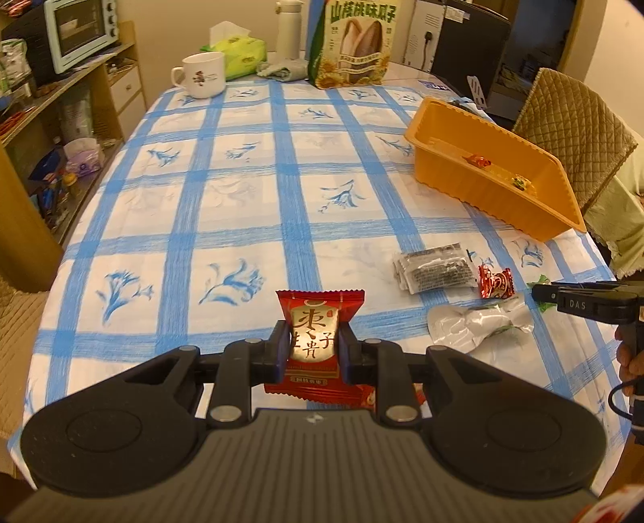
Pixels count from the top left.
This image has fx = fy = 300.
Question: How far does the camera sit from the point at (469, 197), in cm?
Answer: Looks like 35.2 centimeters.

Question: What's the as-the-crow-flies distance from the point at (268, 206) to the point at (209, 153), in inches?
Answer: Looks like 5.8 inches.

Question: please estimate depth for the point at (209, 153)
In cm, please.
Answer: About 38.9 centimeters.

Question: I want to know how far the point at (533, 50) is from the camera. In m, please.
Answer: It's about 2.576 meters away.

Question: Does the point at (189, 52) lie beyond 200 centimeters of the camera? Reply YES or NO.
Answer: NO

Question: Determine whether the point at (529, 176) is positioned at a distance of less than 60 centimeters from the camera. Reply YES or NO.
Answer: YES

